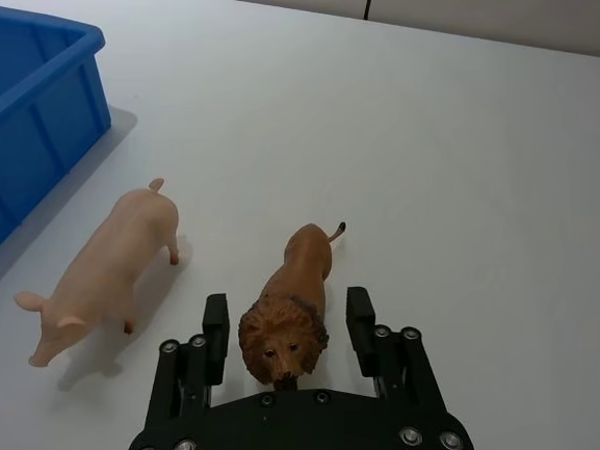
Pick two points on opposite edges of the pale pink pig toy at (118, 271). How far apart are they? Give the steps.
Real size ≈ 8.2 cm
Edge pixels: (36, 349), (178, 216)
Size in pixels = √((178 − 36)² + (349 − 216)²) = 195 px
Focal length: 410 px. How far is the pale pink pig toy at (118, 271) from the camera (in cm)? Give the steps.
Depth = focal length × real size ÷ size in pixels = 410 × 8.2 ÷ 195 = 17.2 cm
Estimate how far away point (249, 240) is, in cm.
24.6
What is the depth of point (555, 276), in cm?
23.5
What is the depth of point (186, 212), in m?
0.259
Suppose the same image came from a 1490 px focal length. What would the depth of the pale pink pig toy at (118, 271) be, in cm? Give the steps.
Depth = focal length × real size ÷ size in pixels = 1490 × 8.2 ÷ 195 = 62.7 cm
